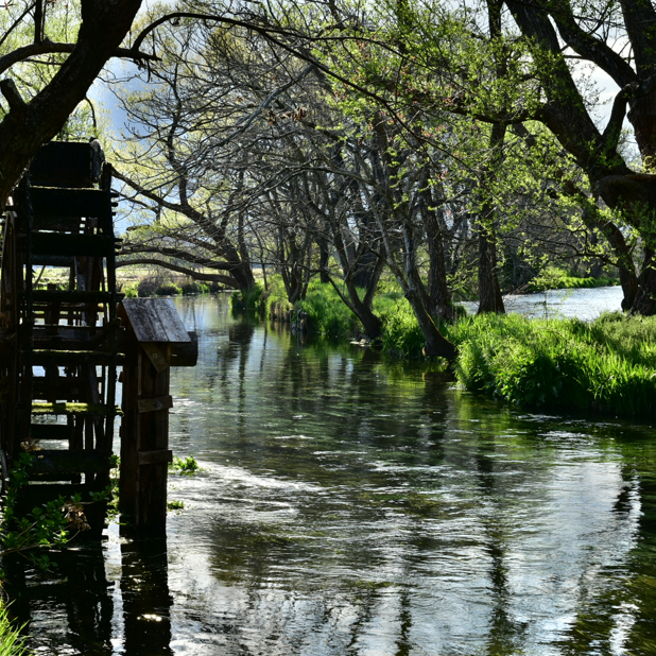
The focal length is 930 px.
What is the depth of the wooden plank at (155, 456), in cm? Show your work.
Edges: (137, 458), (172, 455)
Real size ~ 29.8 cm
Apparent size = sqrt((172 - 137)**2 + (458 - 455)**2) = 35 px
Depth = focal length * real size / apparent size = 930 * 29.8 / 35 = 791.8 cm
